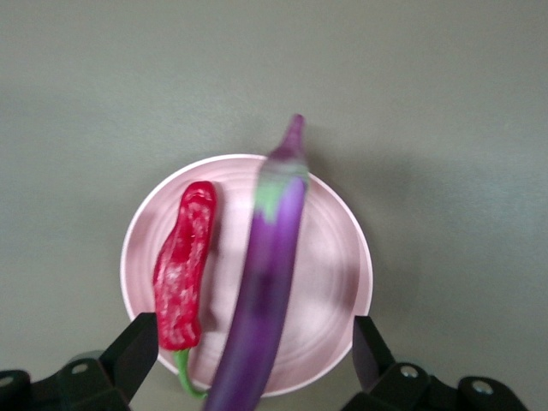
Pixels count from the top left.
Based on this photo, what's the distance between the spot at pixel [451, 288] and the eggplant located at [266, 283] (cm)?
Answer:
16
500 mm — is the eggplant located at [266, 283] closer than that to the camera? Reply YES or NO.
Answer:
YES.
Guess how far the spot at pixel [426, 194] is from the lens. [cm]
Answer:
27
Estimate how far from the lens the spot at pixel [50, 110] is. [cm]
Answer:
28
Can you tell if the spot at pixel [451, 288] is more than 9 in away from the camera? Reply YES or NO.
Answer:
YES.
